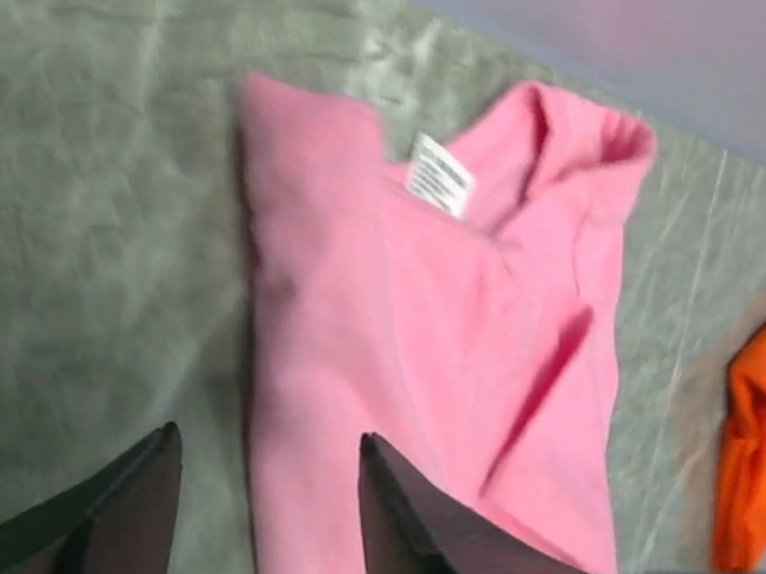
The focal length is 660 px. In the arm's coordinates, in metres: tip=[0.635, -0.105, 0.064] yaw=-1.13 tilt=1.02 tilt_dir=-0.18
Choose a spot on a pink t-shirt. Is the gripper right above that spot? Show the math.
Pink t-shirt: at (415, 324)
Going straight down, the gripper lands at: (176, 420)
Error right in the image: about 0.091 m
Error up in the image: about 0.024 m
Image right, in the arm's axes = (cos(yaw), sin(yaw)) = (cos(-1.13), sin(-1.13)) = (0.427, -0.904)
Image up, in the arm's axes = (-sin(yaw), cos(yaw)) = (0.904, 0.427)
Move = error right * image right + error up * image up = 0.091 * (0.427, -0.904) + 0.024 * (0.904, 0.427) = (0.061, -0.072) m
New position = tip + move = (0.635, -0.105) + (0.061, -0.072) = (0.696, -0.177) m
Distance to move = sqrt(0.061^2 + (-0.072)^2) = 0.094 m
Lined up (within 0.02 m)? 0.094 >= 0.02, so no
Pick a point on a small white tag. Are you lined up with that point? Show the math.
Small white tag: at (441, 181)
Going straight down, the gripper lands at: (176, 420)
Error right in the image: about 0.103 m
Error up in the image: about 0.073 m
Image right, in the arm's axes = (cos(yaw), sin(yaw)) = (cos(-1.13), sin(-1.13)) = (0.427, -0.904)
Image up, in the arm's axes = (-sin(yaw), cos(yaw)) = (0.904, 0.427)
Move = error right * image right + error up * image up = 0.103 * (0.427, -0.904) + 0.073 * (0.904, 0.427) = (0.110, -0.062) m
New position = tip + move = (0.635, -0.105) + (0.110, -0.062) = (0.745, -0.167) m
Distance to move = sqrt(0.110^2 + (-0.062)^2) = 0.126 m
Lined up (within 0.02 m)? 0.126 >= 0.02, so no
